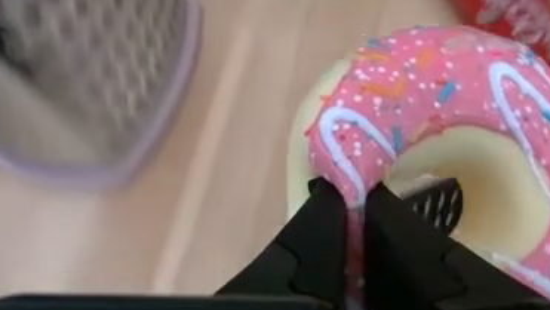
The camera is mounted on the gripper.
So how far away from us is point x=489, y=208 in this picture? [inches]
The depth of point x=489, y=208 is 4 in.
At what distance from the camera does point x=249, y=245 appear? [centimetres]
The z-distance from the camera to point x=249, y=245 is 27 cm.
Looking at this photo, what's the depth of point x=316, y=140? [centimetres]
In this image, the depth of point x=316, y=140 is roughly 10 cm.
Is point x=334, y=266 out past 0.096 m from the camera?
no
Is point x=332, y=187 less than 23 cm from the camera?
yes
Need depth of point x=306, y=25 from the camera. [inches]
The depth of point x=306, y=25 is 13 in.
